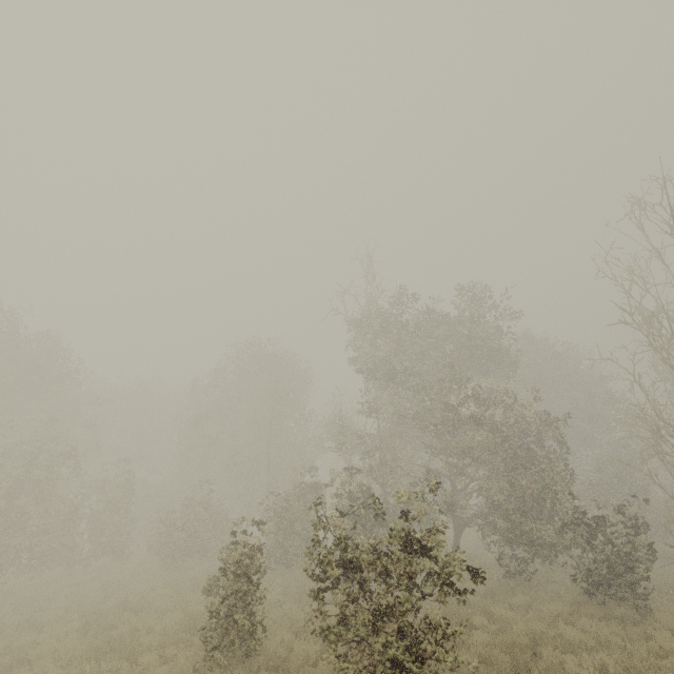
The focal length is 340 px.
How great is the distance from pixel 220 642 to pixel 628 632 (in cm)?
1006

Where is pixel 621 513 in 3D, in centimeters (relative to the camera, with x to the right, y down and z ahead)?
(884, 548, 1046)

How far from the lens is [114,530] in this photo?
19516 millimetres

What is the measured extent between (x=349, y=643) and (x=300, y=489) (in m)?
12.8

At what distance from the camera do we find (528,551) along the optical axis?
12.6 meters

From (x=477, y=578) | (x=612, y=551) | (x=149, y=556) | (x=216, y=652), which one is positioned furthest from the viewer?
(x=149, y=556)

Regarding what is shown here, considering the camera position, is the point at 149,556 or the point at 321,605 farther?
the point at 149,556

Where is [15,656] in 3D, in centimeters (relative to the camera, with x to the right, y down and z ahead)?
(-839, 834, 879)

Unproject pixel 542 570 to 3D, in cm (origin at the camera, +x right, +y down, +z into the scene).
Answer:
(881, 998, 1441)

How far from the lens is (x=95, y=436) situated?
24.2 m

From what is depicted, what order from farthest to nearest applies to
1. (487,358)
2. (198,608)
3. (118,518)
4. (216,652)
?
(118,518) > (487,358) > (198,608) > (216,652)

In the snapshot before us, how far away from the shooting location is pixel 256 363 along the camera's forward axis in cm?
2975

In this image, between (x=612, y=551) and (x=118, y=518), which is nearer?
(x=612, y=551)

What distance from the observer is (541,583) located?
1269 cm

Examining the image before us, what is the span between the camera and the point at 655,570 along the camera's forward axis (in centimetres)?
1388

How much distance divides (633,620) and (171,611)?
46.9ft

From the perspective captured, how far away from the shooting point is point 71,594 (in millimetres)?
13789

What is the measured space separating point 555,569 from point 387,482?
7912mm

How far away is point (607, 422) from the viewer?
2586cm

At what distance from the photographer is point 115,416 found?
35.0m

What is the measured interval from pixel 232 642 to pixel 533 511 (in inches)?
453

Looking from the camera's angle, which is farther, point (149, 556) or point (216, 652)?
point (149, 556)
